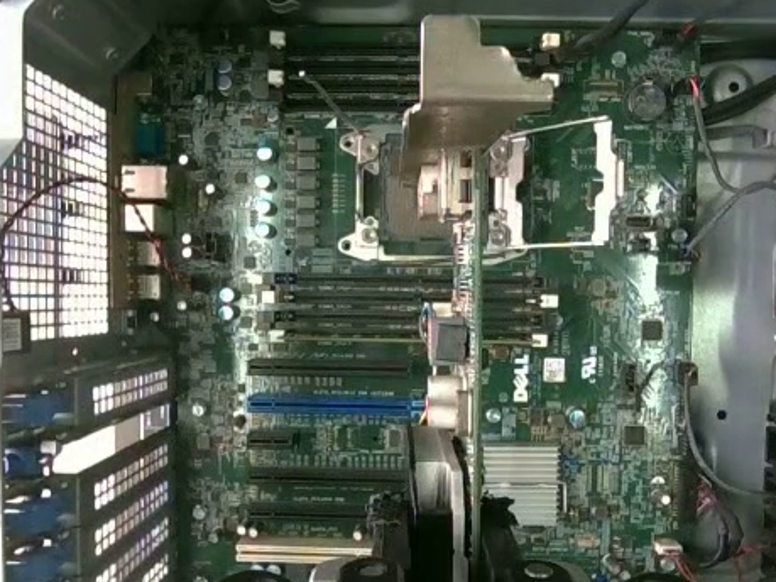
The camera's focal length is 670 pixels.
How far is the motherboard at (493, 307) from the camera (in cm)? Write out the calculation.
Physical size ≈ 29.7 cm
Opposite edges: (147, 307), (690, 307)
Size in the image = 690 - 147 = 543 px
Depth = focal length * physical size / size in the image = 670 * 29.7 / 543 = 36.6 cm
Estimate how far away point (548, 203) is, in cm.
36.2
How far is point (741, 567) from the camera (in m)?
0.366
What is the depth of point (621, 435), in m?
0.366
